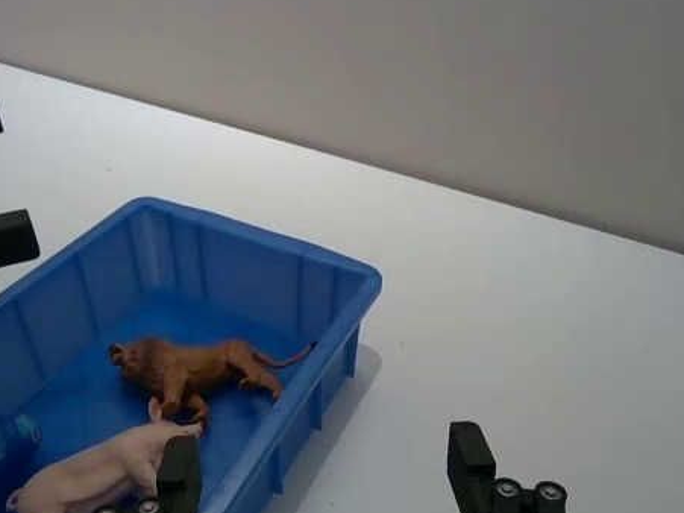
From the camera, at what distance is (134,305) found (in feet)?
1.328

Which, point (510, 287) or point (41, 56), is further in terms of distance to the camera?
point (41, 56)

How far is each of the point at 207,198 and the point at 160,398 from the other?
0.815 feet

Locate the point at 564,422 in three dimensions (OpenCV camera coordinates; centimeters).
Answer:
(13.3, 9.9, 35.7)

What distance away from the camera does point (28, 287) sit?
31.7 cm

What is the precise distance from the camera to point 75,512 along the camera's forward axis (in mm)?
267

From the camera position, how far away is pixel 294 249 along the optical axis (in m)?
0.360

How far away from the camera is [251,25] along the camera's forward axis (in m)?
0.588

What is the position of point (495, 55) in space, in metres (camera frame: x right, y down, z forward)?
(0.124, -0.163, 0.504)

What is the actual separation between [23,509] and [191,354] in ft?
0.380

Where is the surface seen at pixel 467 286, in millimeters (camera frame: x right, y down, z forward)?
(94, 23, 456)

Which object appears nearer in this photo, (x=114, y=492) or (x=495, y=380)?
(x=114, y=492)

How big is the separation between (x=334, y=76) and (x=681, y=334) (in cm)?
36.5

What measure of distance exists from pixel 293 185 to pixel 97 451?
33.0 centimetres

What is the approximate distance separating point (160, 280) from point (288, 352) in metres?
0.110

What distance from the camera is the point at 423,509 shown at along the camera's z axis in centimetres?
30.5

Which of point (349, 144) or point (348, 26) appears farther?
point (349, 144)

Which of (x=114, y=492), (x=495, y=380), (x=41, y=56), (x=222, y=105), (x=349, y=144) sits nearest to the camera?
(x=114, y=492)

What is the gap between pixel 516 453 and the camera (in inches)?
13.28

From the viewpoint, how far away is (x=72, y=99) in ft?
2.247

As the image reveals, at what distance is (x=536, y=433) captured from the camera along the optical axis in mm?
349

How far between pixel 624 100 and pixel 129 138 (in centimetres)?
45.8

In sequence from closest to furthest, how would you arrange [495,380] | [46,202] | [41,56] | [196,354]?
[196,354]
[495,380]
[46,202]
[41,56]
